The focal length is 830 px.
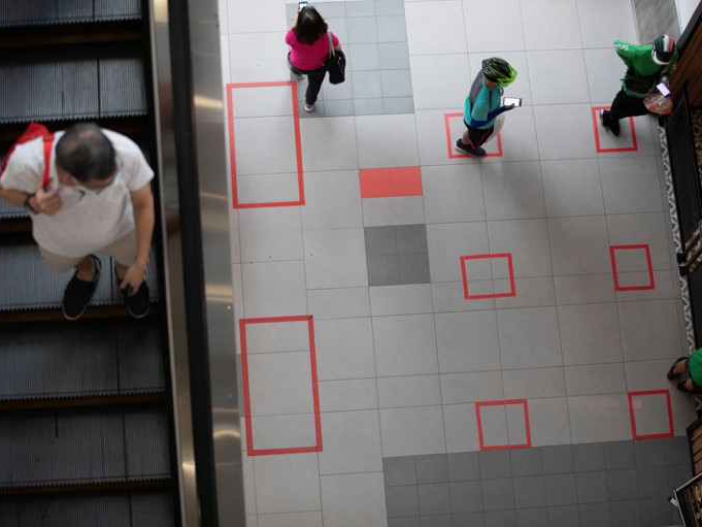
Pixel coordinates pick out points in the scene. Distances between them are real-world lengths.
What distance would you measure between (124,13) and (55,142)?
152cm

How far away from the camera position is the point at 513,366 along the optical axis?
679 cm

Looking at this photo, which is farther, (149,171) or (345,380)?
(345,380)

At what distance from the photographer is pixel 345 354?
6762mm

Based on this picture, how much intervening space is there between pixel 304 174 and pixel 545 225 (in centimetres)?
209

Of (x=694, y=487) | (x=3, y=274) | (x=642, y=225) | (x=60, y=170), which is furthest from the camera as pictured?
(x=642, y=225)

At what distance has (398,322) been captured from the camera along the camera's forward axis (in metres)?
6.83

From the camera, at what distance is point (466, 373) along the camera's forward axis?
677 cm

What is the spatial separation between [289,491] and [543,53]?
4.35 meters

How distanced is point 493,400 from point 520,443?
402 mm

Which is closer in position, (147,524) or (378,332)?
(147,524)

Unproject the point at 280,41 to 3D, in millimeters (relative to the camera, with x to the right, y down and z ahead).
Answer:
(-611, -1933, 7222)

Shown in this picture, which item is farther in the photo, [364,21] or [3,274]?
[364,21]

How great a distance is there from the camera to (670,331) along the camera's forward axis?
689cm

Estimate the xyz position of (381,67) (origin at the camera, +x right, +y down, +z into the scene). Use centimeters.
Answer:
(27, -171, 723)

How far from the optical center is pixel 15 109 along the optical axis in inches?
173

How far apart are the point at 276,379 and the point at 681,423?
332 cm

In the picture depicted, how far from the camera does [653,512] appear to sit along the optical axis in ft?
21.7

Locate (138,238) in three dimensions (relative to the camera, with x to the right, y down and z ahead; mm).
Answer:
(-890, -104, 3475)

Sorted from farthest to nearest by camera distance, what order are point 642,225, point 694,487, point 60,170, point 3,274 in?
point 642,225, point 694,487, point 3,274, point 60,170

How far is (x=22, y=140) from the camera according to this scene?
3.21m

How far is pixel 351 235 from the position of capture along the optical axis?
22.8 ft

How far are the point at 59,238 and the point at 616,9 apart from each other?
5.81 m
